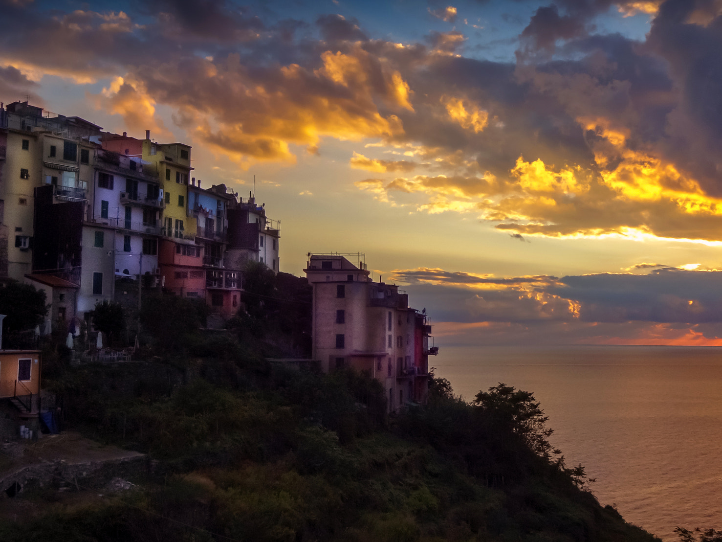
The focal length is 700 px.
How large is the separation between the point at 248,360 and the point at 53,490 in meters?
17.3

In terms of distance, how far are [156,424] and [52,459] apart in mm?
4991

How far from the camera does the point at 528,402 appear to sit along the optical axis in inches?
2115

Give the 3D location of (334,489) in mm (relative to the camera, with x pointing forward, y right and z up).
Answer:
(32874, -1211, -10095)

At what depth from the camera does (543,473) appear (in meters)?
50.7

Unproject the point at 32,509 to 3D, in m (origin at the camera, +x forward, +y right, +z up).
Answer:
(24.76, -11.06, -8.07)

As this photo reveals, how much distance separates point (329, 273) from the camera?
52.5 m

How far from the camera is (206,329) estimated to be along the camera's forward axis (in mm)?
47343

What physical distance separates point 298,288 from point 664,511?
34735mm

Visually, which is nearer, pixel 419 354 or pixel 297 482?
pixel 297 482

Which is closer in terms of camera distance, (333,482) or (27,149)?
(333,482)

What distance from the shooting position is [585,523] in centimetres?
4280

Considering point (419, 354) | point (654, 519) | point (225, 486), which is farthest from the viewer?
point (419, 354)

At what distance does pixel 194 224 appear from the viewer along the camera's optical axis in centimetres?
5911

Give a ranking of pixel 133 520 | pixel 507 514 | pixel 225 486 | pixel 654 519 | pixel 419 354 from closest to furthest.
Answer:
pixel 133 520 < pixel 225 486 < pixel 507 514 < pixel 654 519 < pixel 419 354

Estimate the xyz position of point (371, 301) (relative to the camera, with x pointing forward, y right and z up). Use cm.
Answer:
(5173, 82, -221)

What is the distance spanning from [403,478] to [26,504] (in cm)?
2037

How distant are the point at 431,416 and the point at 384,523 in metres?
18.4

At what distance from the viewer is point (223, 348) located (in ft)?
140

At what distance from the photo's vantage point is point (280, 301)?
5628 centimetres

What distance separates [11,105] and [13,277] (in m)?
13.6

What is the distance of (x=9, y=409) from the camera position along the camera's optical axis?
30.2 meters

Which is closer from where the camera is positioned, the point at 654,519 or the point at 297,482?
the point at 297,482
